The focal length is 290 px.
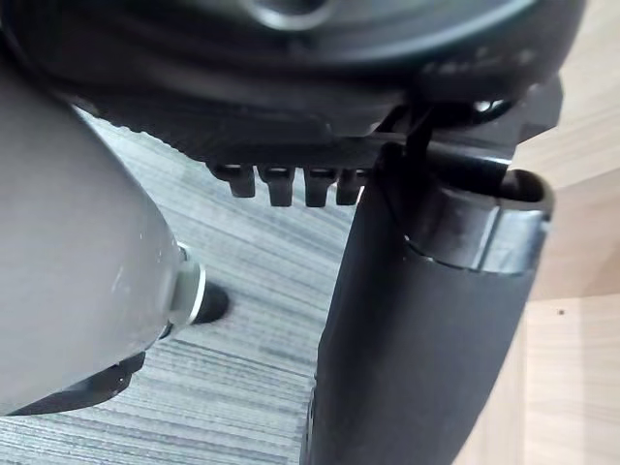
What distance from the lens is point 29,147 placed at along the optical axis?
53mm

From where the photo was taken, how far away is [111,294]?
95mm

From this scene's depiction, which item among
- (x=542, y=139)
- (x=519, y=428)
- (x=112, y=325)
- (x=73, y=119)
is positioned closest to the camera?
(x=73, y=119)

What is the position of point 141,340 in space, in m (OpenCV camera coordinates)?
(-0.085, 0.044, 0.138)

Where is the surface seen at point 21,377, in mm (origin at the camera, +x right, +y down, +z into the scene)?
(-69, 30, 66)

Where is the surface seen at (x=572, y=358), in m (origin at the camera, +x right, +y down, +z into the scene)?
(0.505, 0.222, 0.584)

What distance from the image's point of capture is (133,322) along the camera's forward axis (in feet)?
0.387

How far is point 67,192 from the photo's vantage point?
0.065 meters

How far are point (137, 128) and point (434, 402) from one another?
0.082 meters

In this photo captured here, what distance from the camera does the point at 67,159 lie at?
0.064 meters

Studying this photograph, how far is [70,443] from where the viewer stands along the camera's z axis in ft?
1.209

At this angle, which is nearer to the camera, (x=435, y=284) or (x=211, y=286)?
(x=435, y=284)

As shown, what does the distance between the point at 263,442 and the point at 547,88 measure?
54.7cm

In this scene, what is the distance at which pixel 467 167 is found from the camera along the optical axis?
4.5 centimetres

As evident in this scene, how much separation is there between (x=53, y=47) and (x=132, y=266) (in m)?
0.082

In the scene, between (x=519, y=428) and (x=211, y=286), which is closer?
(x=211, y=286)

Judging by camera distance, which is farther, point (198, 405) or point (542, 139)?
point (198, 405)

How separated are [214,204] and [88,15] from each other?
51.1cm

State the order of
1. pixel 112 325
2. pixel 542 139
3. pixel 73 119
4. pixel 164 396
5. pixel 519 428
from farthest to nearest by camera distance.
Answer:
pixel 519 428
pixel 164 396
pixel 542 139
pixel 112 325
pixel 73 119

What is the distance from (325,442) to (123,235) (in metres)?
0.087

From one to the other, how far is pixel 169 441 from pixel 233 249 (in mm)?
296

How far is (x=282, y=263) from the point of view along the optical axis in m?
0.545

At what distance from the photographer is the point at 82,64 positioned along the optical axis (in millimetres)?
41
